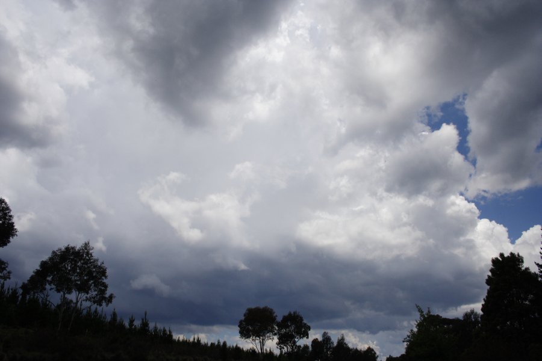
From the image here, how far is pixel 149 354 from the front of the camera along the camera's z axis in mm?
34438

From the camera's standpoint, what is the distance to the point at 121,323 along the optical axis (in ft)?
155

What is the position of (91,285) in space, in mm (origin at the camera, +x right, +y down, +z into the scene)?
(-22492, 13149, 43250)

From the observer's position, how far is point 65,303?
42.9 m

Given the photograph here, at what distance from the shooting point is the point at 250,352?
2368 inches

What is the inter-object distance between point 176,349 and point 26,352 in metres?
19.0

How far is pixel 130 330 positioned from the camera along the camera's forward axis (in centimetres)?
4538

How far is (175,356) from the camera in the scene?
37781 mm

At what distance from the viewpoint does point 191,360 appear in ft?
126

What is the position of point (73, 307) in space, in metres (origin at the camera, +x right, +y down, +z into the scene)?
(-26.22, 16.88, 45.81)

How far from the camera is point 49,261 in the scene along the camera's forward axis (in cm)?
4191

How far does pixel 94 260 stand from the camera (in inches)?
1709

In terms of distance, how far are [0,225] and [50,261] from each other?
11.7 m

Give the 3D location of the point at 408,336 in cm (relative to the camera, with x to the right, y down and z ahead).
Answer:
(1777, 2020, 4484)
